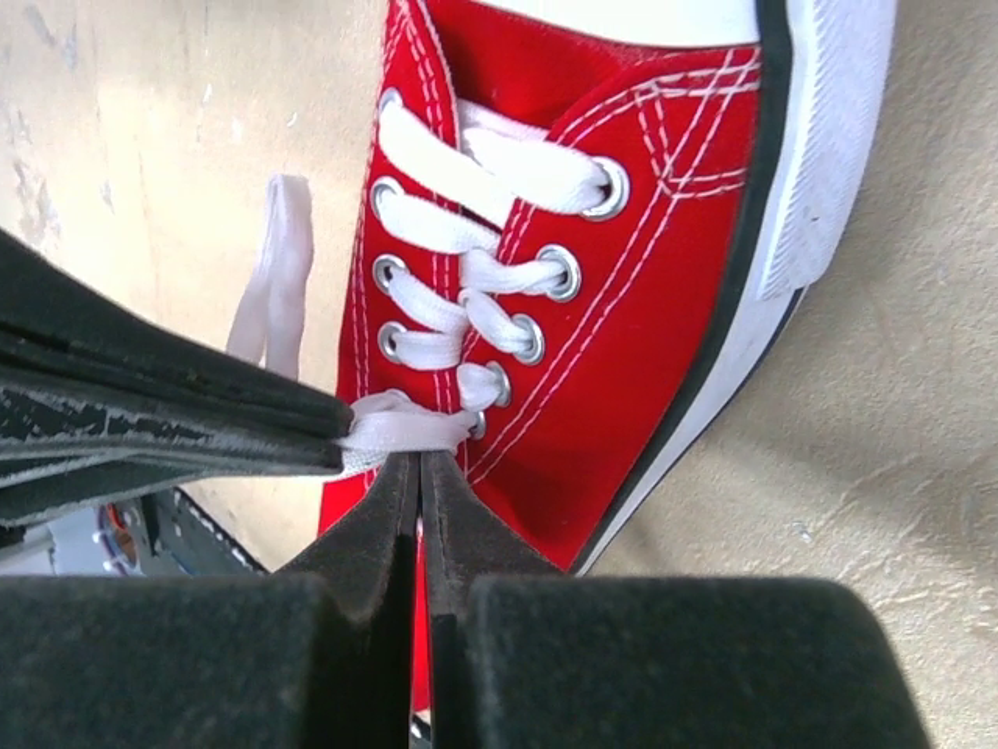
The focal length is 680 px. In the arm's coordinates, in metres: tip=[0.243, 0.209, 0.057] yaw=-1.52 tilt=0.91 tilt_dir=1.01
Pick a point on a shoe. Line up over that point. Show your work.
Shoe: at (619, 155)
Spot straight below the gripper: (554, 391)
Error right in the image: about 0.038 m
Error up in the image: about 0.065 m
Image right, in the arm's axes = (cos(yaw), sin(yaw)) = (cos(-1.52), sin(-1.52)) = (0.051, -0.999)
Image up, in the arm's axes = (-sin(yaw), cos(yaw)) = (0.999, 0.051)
Move = error right * image right + error up * image up = 0.038 * (0.051, -0.999) + 0.065 * (0.999, 0.051) = (0.067, -0.035) m
New position = tip + move = (0.243, 0.209) + (0.067, -0.035) = (0.310, 0.174) m
Distance to move = sqrt(0.067^2 + (-0.035)^2) = 0.076 m
Lined up to begin with (within 0.02 m)? 0.076 >= 0.02, so no
